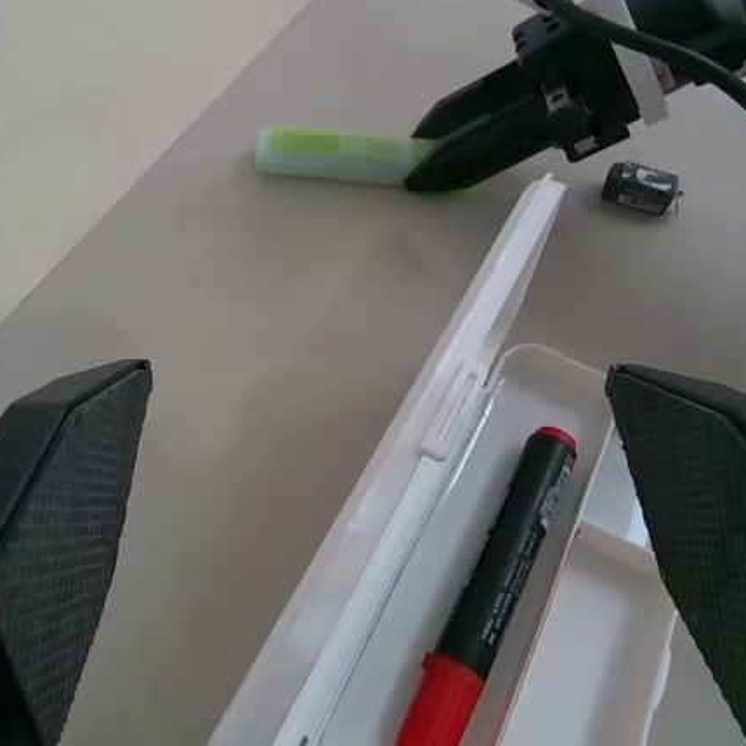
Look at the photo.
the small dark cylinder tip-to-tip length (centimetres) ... 3.2
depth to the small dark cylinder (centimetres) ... 31.2
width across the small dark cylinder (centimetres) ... 2.0
